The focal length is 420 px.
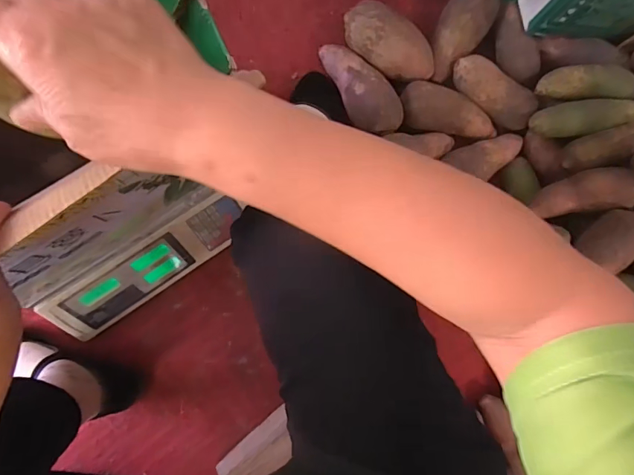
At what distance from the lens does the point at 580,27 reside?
68.7 cm

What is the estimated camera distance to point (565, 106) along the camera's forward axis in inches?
25.67

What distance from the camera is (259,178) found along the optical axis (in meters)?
0.19

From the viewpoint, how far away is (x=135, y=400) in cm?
66.9

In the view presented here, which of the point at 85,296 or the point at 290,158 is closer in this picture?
the point at 290,158

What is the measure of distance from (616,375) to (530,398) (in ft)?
0.12

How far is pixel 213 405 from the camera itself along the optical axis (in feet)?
2.23

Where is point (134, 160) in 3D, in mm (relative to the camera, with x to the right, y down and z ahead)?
(-85, -36, 199)

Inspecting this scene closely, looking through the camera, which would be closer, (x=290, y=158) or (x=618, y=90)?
(x=290, y=158)

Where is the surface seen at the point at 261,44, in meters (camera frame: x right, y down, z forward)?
(-0.094, -0.327, 0.718)

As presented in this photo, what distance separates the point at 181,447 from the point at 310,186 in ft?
2.11

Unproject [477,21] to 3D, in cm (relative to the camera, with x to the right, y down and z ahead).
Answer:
(26.8, -35.9, 69.3)

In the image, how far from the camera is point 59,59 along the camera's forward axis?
18.0cm

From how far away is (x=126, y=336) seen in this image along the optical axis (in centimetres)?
66.1

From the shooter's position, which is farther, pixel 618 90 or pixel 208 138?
pixel 618 90

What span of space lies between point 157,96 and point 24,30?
0.194 feet

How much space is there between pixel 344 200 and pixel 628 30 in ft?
2.59

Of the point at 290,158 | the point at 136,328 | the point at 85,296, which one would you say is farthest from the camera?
the point at 136,328

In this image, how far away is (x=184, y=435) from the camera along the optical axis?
675 mm

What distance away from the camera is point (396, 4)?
759 mm

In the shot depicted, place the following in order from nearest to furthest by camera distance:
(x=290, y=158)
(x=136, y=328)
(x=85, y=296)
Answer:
(x=290, y=158) < (x=85, y=296) < (x=136, y=328)

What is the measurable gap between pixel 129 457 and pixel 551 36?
99.7 centimetres

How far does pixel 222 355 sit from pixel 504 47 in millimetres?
712
